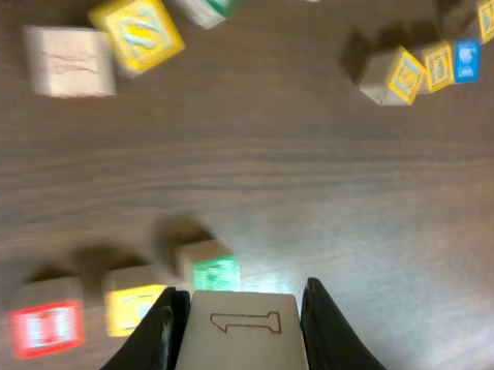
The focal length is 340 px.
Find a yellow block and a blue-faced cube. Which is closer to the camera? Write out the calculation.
Yellow block: pixel (131, 301), depth ≈ 20.0 cm
Blue-faced cube: pixel (466, 47), depth ≈ 27.3 cm
Depths: 20.0 < 27.3
Answer: yellow block
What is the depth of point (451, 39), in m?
0.305
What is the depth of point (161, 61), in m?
0.208
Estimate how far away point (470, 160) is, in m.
0.353
